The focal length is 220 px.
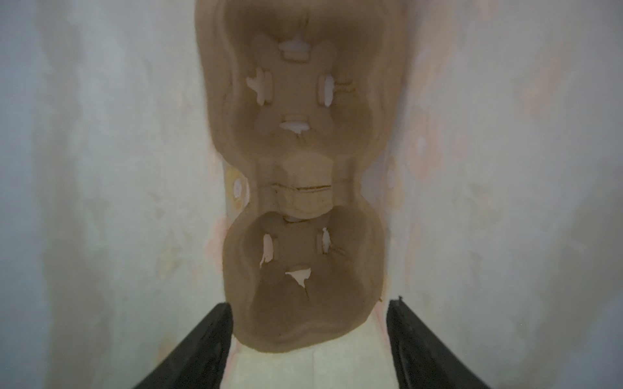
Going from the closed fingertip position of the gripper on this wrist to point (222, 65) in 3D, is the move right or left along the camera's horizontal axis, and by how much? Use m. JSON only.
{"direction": "left", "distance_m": 0.044}

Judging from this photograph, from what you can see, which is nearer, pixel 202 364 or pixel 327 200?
pixel 202 364

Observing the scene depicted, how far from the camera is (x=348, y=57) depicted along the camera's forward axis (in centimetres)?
13.3

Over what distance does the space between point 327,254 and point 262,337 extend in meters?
0.07

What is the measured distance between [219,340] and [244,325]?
6.4 centimetres

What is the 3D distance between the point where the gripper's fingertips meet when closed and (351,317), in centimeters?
7.9

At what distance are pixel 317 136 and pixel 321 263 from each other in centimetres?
9.6

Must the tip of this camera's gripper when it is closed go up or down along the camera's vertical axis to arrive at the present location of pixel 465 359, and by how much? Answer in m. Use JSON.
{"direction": "down", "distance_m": 0.046}

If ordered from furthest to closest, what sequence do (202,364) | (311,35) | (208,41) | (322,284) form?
(322,284) → (311,35) → (208,41) → (202,364)

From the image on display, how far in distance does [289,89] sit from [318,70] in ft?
0.07

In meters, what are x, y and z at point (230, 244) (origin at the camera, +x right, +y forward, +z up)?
(-0.048, 0.136, -0.033)

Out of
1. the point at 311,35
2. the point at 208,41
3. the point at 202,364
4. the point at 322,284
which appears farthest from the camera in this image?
the point at 322,284

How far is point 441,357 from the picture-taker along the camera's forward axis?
0.206 feet

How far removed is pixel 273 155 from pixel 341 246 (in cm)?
8.6

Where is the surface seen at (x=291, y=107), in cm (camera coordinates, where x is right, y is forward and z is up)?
(-1.1, 14.9, 5.2)

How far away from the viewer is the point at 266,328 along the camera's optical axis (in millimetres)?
146

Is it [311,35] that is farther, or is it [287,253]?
[287,253]

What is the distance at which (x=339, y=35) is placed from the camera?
0.419 feet

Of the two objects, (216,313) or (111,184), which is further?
(111,184)

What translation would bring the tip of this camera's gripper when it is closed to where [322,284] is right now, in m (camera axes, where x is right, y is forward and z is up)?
(0.012, 0.077, -0.021)

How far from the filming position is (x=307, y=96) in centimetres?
15.0

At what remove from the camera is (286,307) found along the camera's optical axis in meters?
0.16

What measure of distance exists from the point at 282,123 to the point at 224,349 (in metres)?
0.12

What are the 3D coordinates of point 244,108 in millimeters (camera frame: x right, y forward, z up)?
(-37, 126, 43)

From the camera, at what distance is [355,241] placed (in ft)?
0.51

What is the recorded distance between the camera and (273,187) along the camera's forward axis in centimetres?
13.1

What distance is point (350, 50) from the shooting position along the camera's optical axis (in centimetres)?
13.0
